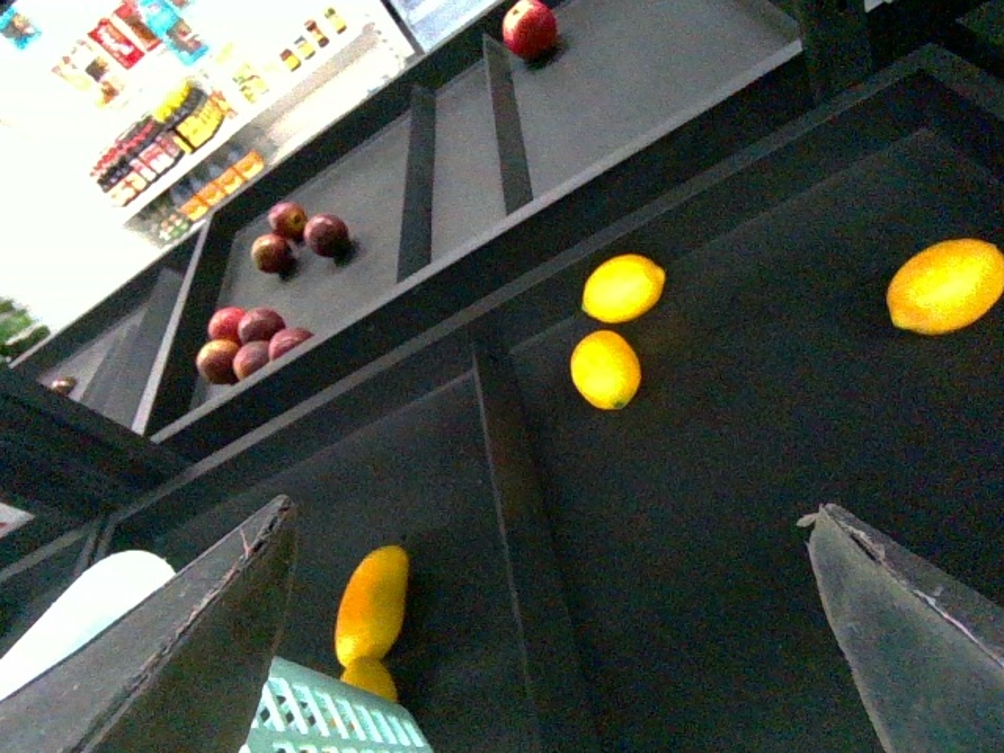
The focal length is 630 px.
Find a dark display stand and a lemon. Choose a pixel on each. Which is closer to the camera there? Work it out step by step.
Dark display stand: at (622, 537), depth ≈ 55.5 cm
Lemon: at (949, 283), depth ≈ 46.8 cm
Compare the depths: 46.8 < 55.5
Closer: lemon
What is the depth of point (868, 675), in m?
0.088
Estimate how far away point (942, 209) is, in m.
0.560
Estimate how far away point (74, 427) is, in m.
0.877
